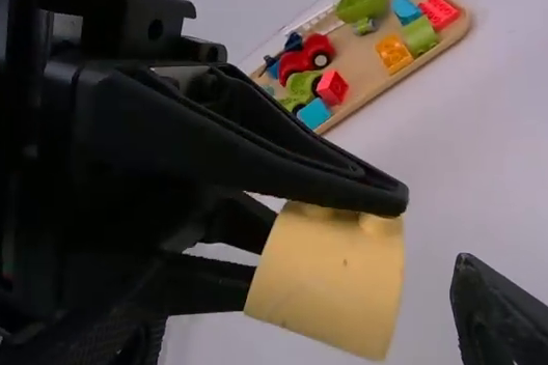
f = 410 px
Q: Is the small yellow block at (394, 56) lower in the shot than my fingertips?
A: No.
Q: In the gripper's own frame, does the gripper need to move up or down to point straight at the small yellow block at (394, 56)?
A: Down.
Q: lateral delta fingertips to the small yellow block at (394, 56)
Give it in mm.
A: Right 101 mm.
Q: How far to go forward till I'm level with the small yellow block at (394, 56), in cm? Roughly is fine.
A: 39 cm.
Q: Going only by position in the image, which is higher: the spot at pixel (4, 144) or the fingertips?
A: The spot at pixel (4, 144).
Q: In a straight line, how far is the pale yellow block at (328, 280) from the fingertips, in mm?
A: 7 mm.
